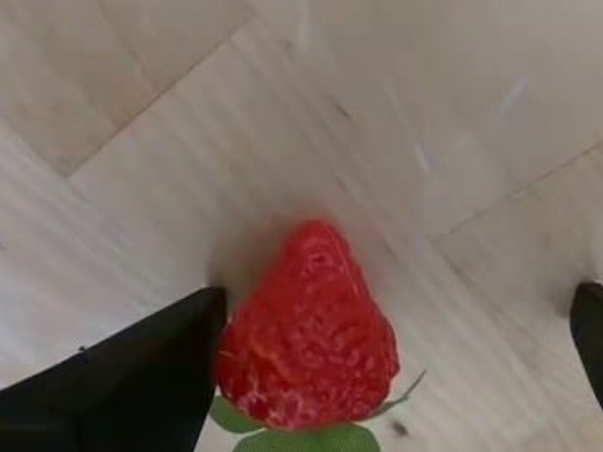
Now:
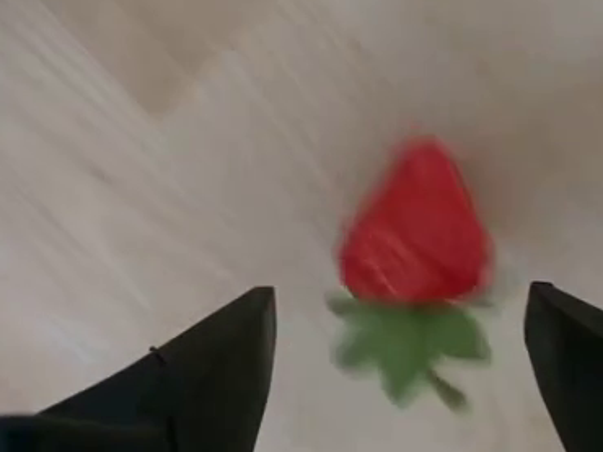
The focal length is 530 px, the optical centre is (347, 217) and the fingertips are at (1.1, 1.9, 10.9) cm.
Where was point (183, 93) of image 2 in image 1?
[101, 145]
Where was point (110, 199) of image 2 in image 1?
[3, 270]
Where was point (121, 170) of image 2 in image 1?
[18, 236]
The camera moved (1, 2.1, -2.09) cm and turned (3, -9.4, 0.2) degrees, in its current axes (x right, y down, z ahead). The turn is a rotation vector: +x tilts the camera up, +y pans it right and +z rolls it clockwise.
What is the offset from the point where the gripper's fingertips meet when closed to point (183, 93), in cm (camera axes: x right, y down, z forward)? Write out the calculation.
Same point in image 1: (101, 145)
Lens distortion: small
Corrected for the turn = (101, 145) rotated by (-3, 9.4, -0.2) degrees = (201, 177)
Parallax in y = 177 - 93 = 84 px
Pixels from centre = 177 - 217 = -40 px
Depth = (focal length × move down - pixels from centre × move ahead) / parallax = (530 × 2.1 - (-40) × (-2.09)) / 84 = (1113 - 83.6) / 84 = 1029.4 / 84 = 12.3 cm
Right of the camera = (x - centre x) × depth / focal length = (183 - 347) × 12.3 / 530 = -3.8 cm
Down from the camera = (y - centre y) × depth / focal length = (93 - 217) × 12.3 / 530 = -2.9 cm
Offset = (right, down, depth) - fingertips = (-3.8, -2.9, 12.3) - (1.1, 1.9, 10.9) = (-4.9, -4.8, 1.4) cm
Between the fingers? no
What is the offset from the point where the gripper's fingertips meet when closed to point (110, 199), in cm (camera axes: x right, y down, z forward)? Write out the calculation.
Same point in image 1: (3, 270)
Lens distortion: small
Corrected for the turn = (3, 270) rotated by (-3, 9.4, -0.2) degrees = (114, 293)
Parallax in y = 293 - 199 = 94 px
Pixels from centre = 293 - 217 = 76 px
Depth = (focal length × move down - pixels from centre × move ahead) / parallax = (530 × 2.1 - 76 × (-2.09)) / 94 = (1113 - (-158.84)) / 94 = 1271.84 / 94 = 13.5 cm
Right of the camera = (x - centre x) × depth / focal length = (110 - 347) × 13.5 / 530 = -6.0 cm
Down from the camera = (y - centre y) × depth / focal length = (199 - 217) × 13.5 / 530 = -0.5 cm
Offset = (right, down, depth) - fingertips = (-6.0, -0.5, 13.5) - (1.1, 1.9, 10.9) = (-7.1, -2.4, 2.6) cm
Between the fingers? no
